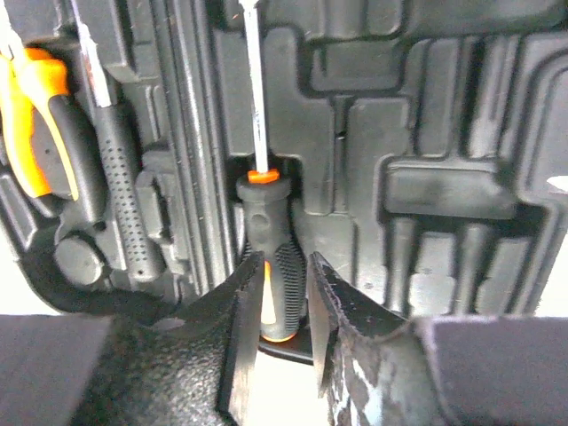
Q1. A puck slides from the black perforated handle near [121, 164] horizontally toward the left border of the image. Will it go over the image's central vertical line?
Options: yes | no
A1. no

Q2. Seen from the camera, does reaching the screwdriver near [263, 191] from its right put the hand between the black perforated handle near [121, 164] and the screwdriver near [263, 191]?
Options: no | yes
A2. no

